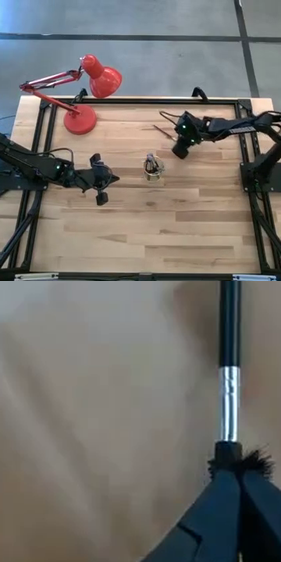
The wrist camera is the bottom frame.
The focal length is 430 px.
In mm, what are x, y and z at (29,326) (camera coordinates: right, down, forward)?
(-33, -29, 138)

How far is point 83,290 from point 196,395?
0.048m

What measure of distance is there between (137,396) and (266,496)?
54 mm

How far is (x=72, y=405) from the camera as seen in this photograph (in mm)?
132

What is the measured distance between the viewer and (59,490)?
12.9cm

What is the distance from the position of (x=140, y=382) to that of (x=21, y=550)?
0.192ft

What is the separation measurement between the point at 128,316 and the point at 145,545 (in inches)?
2.65

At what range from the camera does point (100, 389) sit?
0.131 metres

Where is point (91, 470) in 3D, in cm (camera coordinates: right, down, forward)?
(-1.4, 1.4, 12.8)

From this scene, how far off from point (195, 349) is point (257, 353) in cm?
1.8

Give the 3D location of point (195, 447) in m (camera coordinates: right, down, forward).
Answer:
(0.016, 0.008, 0.123)

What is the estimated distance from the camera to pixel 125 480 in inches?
4.95

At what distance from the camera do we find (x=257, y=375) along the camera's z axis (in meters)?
0.123

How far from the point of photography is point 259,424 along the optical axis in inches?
4.76

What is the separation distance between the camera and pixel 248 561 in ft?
0.290

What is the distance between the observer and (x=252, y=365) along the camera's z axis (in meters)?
0.123

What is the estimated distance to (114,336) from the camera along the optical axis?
13.2 cm
